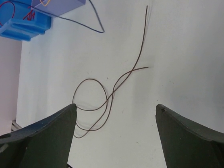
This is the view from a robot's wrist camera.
> Checking: how far is the pale desk at (195, 52) from my camera right now (inches)? Number only.
8.8
> Quick check: how far is the spot at pixel (106, 152) from the pale desk at (195, 52) (inches)? Number only.
10.1
> what is distance of the spot at pixel (33, 135) to the camera
(Unit: inches) Number only.
3.0
> Which one is closer to the lens, the spot at pixel (19, 147) or the spot at pixel (175, 110), in this image?
spot at pixel (19, 147)
> the camera and the spot at pixel (106, 152) less than 20 in apart?
yes
> Find the depth of the spot at pixel (222, 68). (Unit: inches) Number only.
7.9
